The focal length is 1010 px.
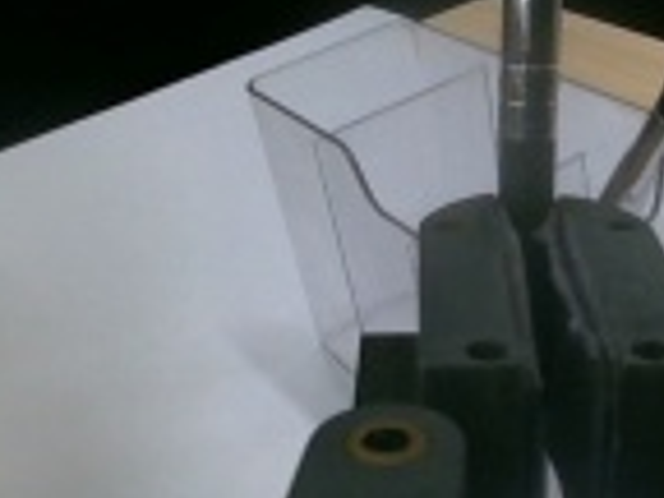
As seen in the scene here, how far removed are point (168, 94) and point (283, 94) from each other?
0.290 meters

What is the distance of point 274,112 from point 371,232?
51mm

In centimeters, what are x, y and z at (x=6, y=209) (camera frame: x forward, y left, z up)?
(49.9, 15.4, 1.9)

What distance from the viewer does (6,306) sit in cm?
42.1

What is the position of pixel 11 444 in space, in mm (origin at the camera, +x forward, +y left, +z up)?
(347, 105, -65)

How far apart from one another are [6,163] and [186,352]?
230 mm

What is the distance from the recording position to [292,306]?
1.240ft

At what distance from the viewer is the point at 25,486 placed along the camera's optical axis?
328 millimetres

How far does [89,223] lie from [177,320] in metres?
0.103

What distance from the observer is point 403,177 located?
11.63 inches

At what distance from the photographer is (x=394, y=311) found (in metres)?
0.274

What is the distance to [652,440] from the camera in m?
0.072

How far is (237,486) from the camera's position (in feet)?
1.001

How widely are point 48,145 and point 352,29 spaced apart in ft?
0.621

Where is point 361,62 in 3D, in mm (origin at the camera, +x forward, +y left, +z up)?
(317, -10, 59)

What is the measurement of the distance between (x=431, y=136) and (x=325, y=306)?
0.069 meters

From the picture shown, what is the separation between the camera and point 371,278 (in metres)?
0.278

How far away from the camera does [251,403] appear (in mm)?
336
